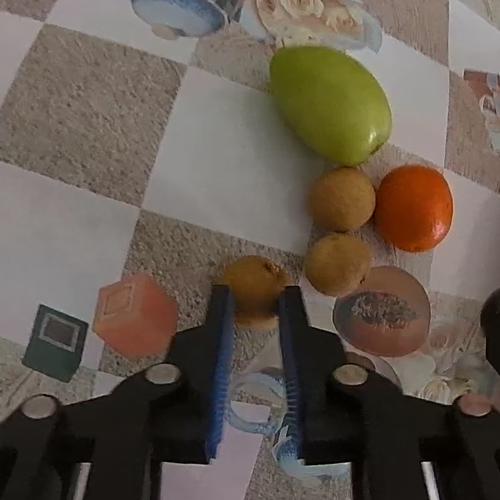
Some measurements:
Loading items starting from the right side of the image, is the small brown fruit at 254,279 loaded before or after the nearby green mango?
A. after
B. before
A
To slip past the nearby green mango without contact, should the gripper travel along the left or right part of the frame?
A. left
B. right
A
